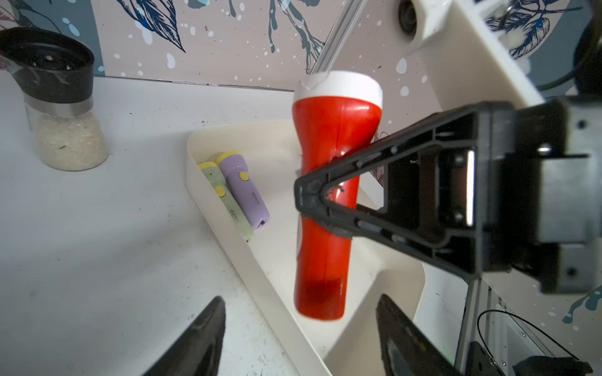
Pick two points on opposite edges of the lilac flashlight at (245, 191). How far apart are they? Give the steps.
True span ≈ 12.3 cm
Endpoints: (225, 152), (263, 225)
Apparent span = √((263 − 225)² + (225 − 152)²) = 82 px
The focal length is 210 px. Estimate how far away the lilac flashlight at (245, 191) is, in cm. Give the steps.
Distance = focal length × true span ÷ apparent span = 210 × 12.3 ÷ 82 = 31.5 cm
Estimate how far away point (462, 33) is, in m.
0.098
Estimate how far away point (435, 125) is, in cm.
8.4
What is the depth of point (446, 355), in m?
0.360
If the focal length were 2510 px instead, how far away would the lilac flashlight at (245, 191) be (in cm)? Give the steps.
Distance = focal length × true span ÷ apparent span = 2510 × 12.3 ÷ 82 = 376.5 cm
